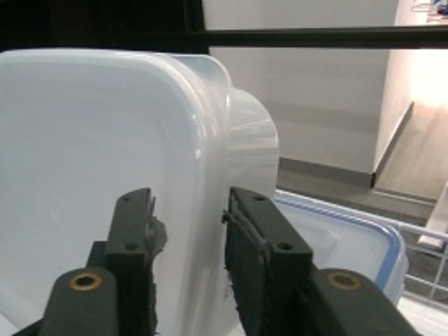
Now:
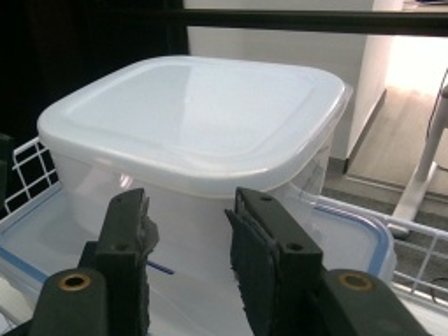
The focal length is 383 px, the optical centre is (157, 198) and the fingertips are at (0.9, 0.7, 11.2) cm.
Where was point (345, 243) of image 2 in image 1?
[359, 249]
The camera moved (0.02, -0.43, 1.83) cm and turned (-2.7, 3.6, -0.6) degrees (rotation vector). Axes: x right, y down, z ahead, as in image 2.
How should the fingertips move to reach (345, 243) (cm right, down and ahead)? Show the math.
In image 1: (359, 249)
Lens distortion: small
Without the rotation = (359, 249) rotated by (2.7, -3.6, 0.6) degrees = (328, 231)
Parallax in x = 328 - 345 = -17 px
Pixels from centre = 328 - 157 = 171 px
Depth = (focal length × move right - pixels from centre × move ahead) / parallax = (383 × 0.02 - 171 × 1.83) / (-17) = (7.66 - 312.93) / (-17) = -305.27 / (-17) = 18.0 cm
Right of the camera = (x - centre x) × depth / focal length = (345 - 157) × 18.0 / 383 = 8.8 cm
Down from the camera = (y - centre y) × depth / focal length = (243 - 198) × 18.0 / 383 = 2.1 cm
From the fingertips = (right, down, depth) - fingertips = (8.8, 2.1, 18.0) - (0.9, 0.7, 11.2) = (7.9, 1.4, 6.8) cm
Is that point where the fingertips would close? no
